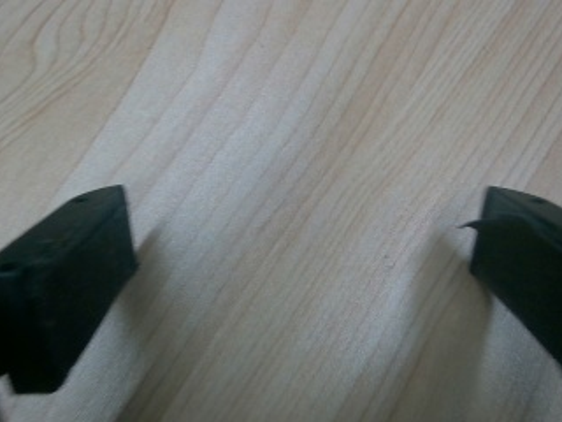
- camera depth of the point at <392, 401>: 87 mm
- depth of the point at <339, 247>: 100 mm
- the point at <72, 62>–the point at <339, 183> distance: 93 mm
